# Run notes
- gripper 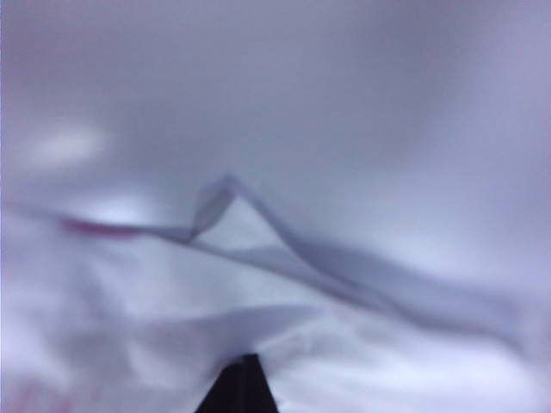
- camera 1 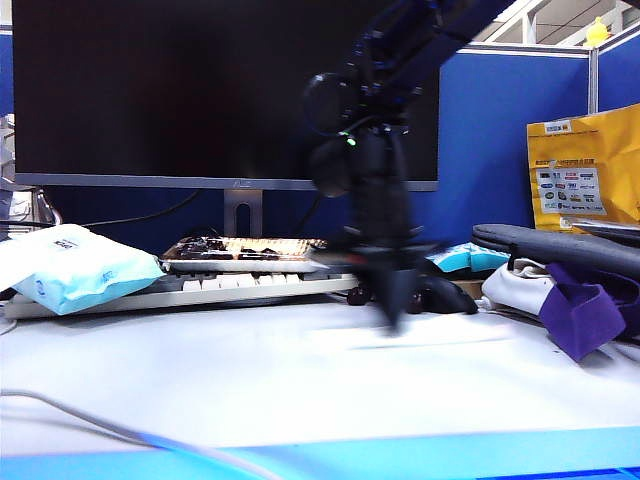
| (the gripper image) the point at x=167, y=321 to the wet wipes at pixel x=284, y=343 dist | 4 cm. |
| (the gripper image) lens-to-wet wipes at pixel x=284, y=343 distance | 11 cm. |
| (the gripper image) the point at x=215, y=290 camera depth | 11 cm. |
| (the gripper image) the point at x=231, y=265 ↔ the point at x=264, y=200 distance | 2 cm. |
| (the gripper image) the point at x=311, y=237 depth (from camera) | 11 cm. |
